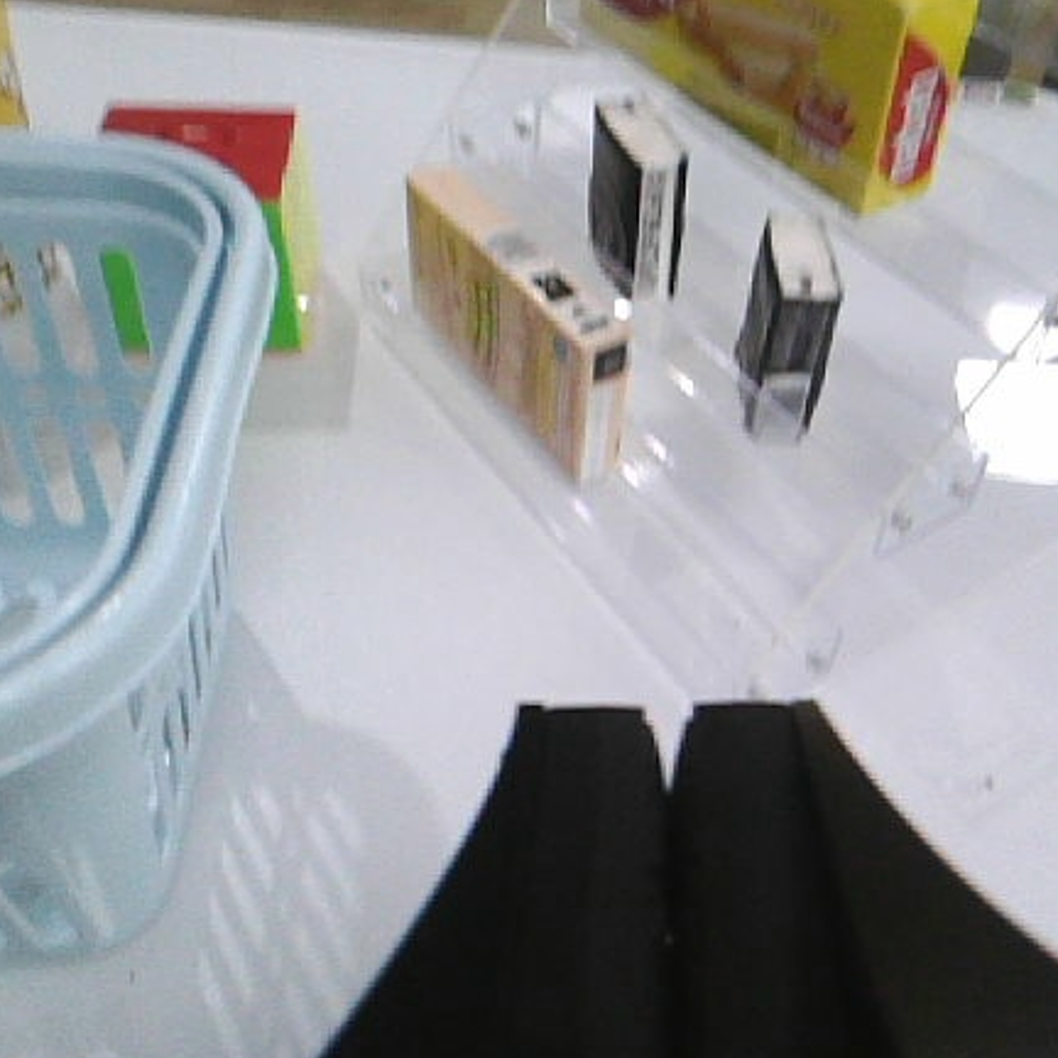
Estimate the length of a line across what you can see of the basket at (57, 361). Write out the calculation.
Real span ≈ 24.7 cm
Opposite edges: (72, 140), (72, 951)
Span in pixels = 951 − 140 = 811 px
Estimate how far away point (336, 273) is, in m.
0.656
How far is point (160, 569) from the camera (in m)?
0.264
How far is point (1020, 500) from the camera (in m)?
0.579
